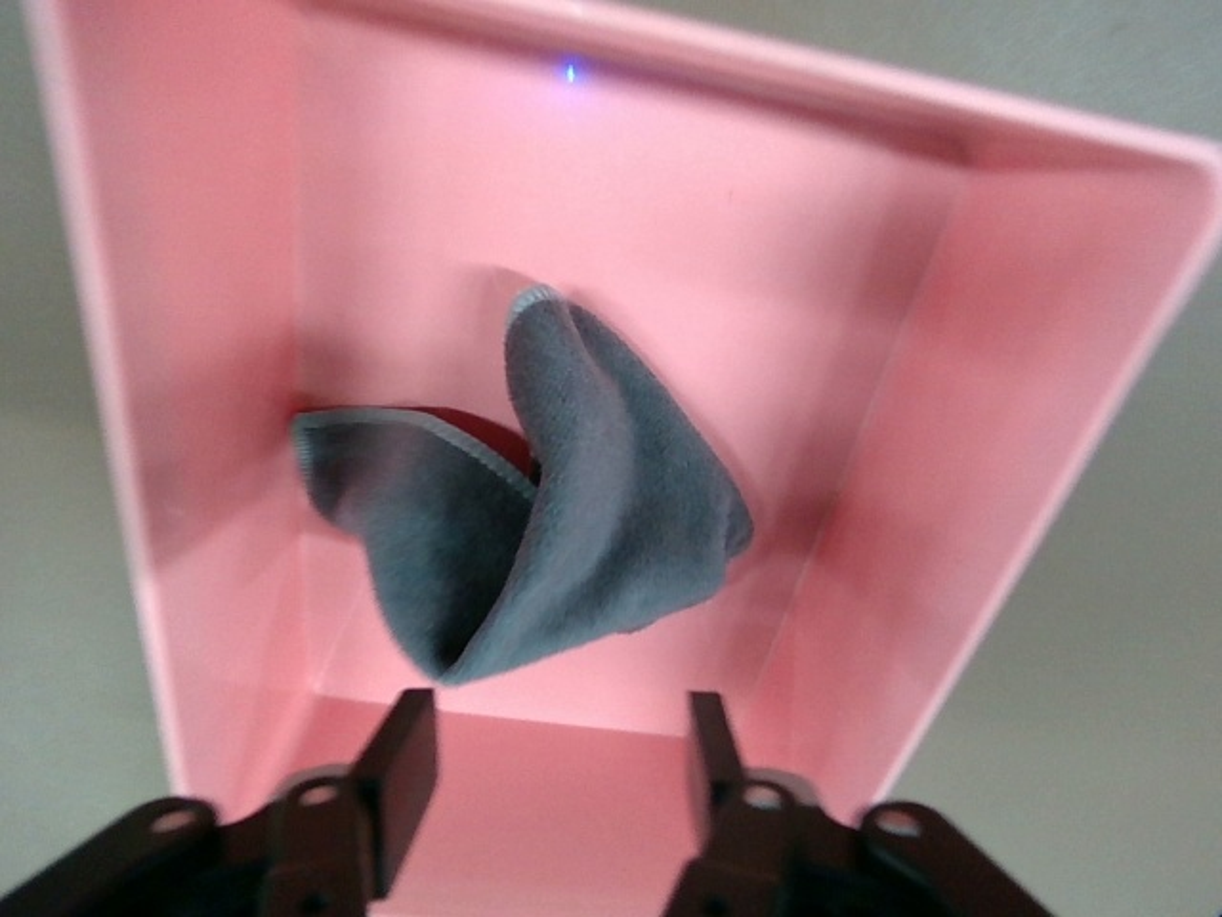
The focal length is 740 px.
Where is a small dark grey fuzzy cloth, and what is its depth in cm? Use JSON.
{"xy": [545, 497], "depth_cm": 23.9}
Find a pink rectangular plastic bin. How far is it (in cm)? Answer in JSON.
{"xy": [210, 344], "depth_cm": 21.0}
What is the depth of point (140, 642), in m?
0.34
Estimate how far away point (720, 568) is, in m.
0.29
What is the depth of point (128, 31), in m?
0.15
